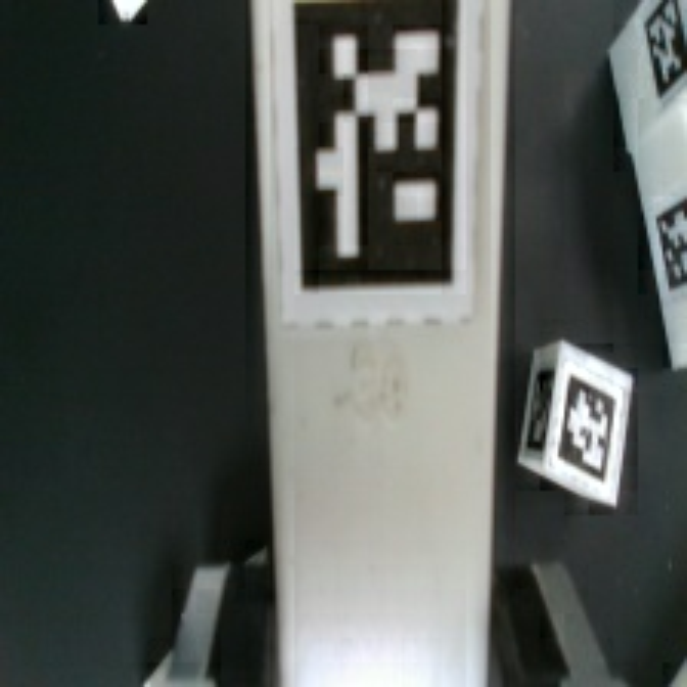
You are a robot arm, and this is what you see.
What's the extra depth of the surface at (525, 194) beyond the surface at (421, 495), in metres? Digits only. 0.162
What's nearer the camera in this picture, the surface at (400, 418) or the surface at (179, 62)? surface at (400, 418)
From this vantage point, how far off is the surface at (338, 608), in metres? Digits only. 0.074
